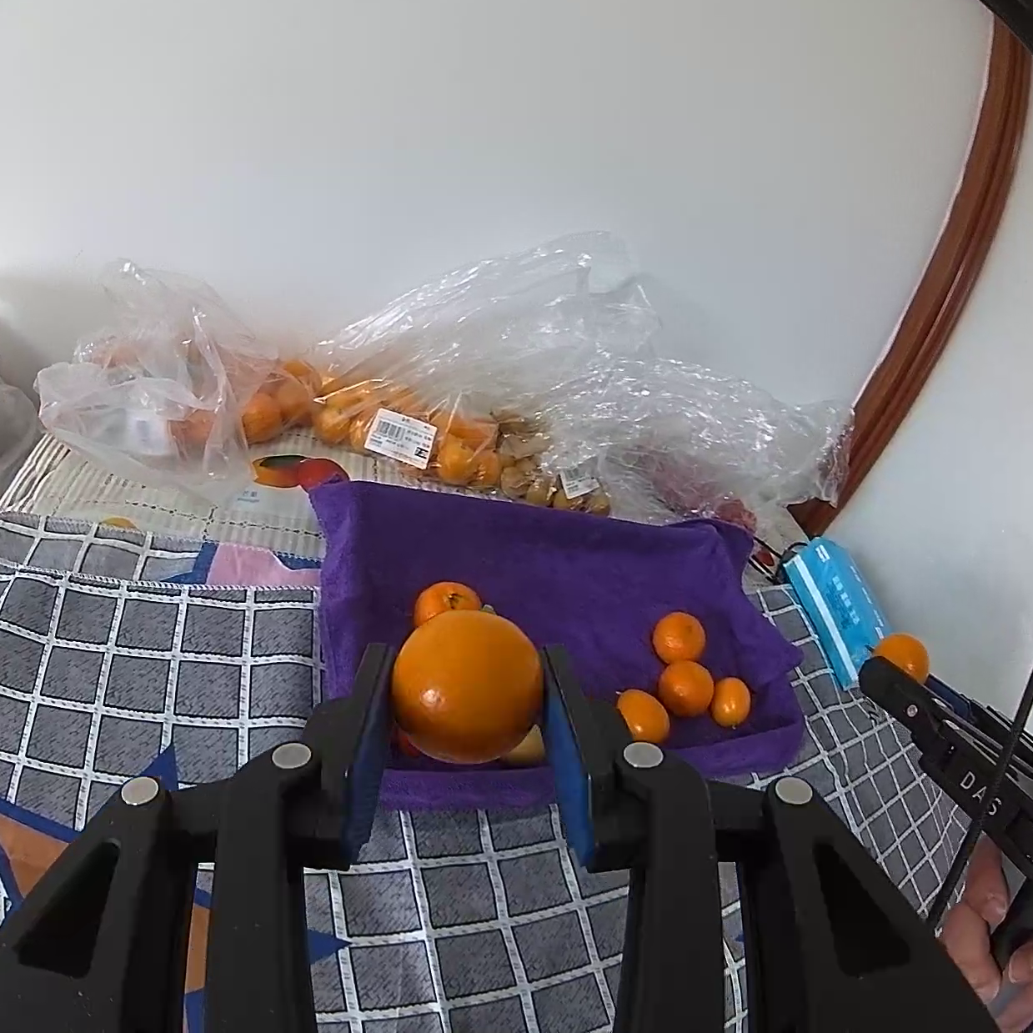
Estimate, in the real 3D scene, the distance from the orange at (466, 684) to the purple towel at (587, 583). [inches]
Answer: ~12.3 in.
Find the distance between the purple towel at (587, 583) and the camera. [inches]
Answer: ~15.4 in.
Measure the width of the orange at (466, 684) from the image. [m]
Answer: ~0.030 m.
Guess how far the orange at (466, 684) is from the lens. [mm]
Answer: ~95 mm.
